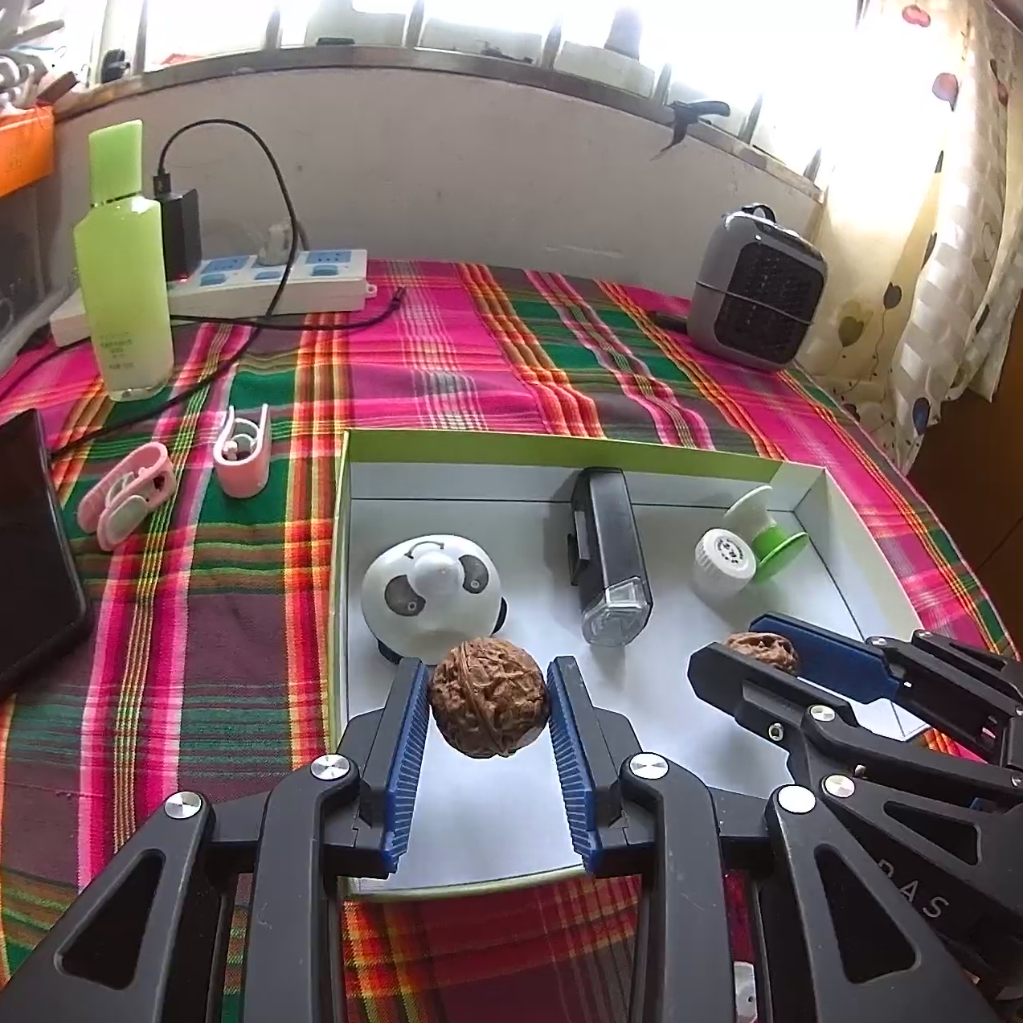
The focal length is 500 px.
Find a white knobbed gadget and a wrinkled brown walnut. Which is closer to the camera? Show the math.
White knobbed gadget: at (430, 596), depth ≈ 14.7 cm
Wrinkled brown walnut: at (488, 697), depth ≈ 10.7 cm
Depths: 10.7 < 14.7
Closer to the camera: wrinkled brown walnut
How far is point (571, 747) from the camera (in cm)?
8.6
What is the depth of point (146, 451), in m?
0.171
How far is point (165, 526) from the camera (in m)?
0.168
